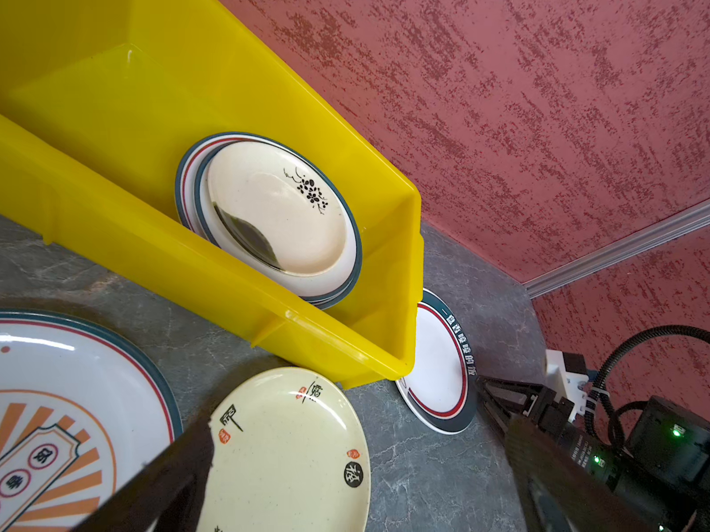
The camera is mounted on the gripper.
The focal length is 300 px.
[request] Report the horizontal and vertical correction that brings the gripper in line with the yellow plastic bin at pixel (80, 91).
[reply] Go 24.2 cm to the left and 9.7 cm up.
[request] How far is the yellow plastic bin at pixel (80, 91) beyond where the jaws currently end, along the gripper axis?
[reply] Approximately 23.9 cm.
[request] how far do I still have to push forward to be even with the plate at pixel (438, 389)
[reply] 22.2 cm more.
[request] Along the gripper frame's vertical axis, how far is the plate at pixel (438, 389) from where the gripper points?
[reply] The up/down move of the end effector in its own frame that lines it up with the plate at pixel (438, 389) is 22.7 cm down.
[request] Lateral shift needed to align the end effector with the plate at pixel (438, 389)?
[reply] Roughly 10.7 cm to the right for the plate at pixel (438, 389).
